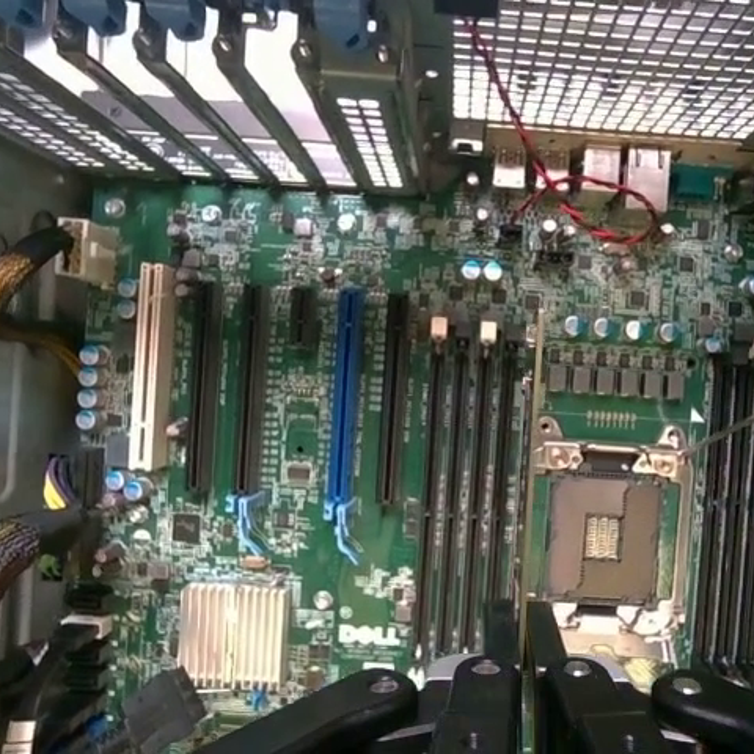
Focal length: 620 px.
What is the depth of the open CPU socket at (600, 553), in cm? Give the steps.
Physical size: about 6.3 cm
Edge pixels: (548, 550), (687, 558)
Apparent size = sqrt((687 - 548)^2 + (558 - 550)^2) = 139 px
Depth = focal length * physical size / apparent size = 620 * 6.3 / 139 = 28.1 cm
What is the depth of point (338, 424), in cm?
26.2
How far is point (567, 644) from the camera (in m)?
0.263
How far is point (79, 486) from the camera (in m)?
0.250
